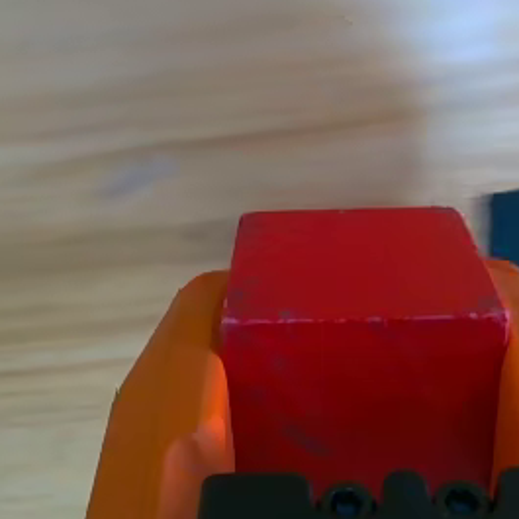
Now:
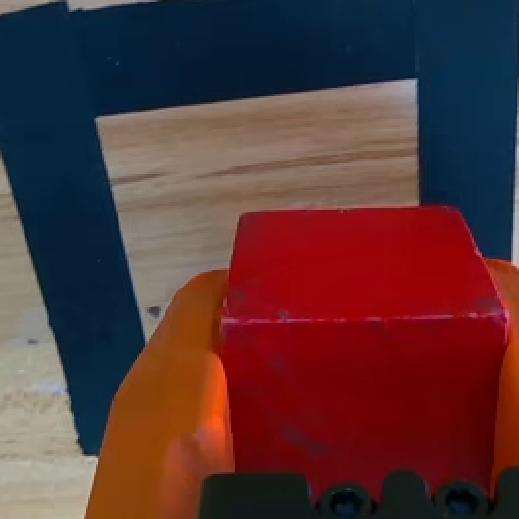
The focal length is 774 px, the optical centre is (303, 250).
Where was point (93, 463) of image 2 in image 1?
hidden
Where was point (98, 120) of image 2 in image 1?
out of view
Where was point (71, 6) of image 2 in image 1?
out of view
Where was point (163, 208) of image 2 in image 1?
out of view
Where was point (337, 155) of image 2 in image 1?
out of view
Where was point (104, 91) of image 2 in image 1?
out of view
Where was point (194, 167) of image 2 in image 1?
out of view
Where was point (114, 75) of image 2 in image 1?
out of view
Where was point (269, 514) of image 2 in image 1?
on the gripper
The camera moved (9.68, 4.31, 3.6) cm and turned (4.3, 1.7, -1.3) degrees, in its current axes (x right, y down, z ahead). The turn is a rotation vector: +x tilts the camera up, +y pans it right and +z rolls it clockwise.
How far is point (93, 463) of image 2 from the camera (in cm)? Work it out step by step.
Match in image 1: hidden, so can't triangulate
Depth ≈ 18.6 cm
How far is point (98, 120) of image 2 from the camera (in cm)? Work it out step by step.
Match in image 1: out of view, so can't triangulate
Depth ≈ 14.8 cm
